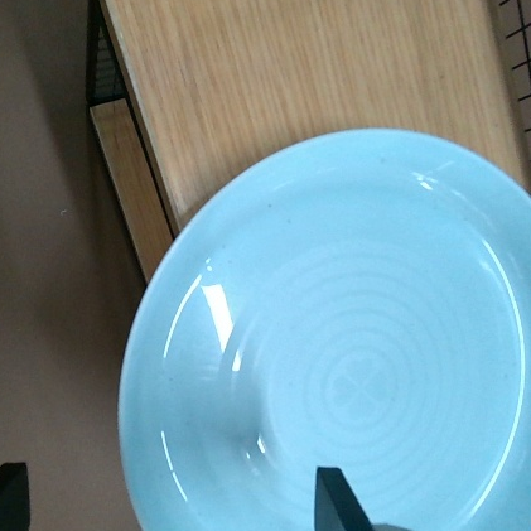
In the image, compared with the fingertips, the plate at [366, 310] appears higher.
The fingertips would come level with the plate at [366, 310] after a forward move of 0.023m.
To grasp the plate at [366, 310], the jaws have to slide right.
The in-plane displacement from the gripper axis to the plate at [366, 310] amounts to 0.070m to the right and 0.054m up.
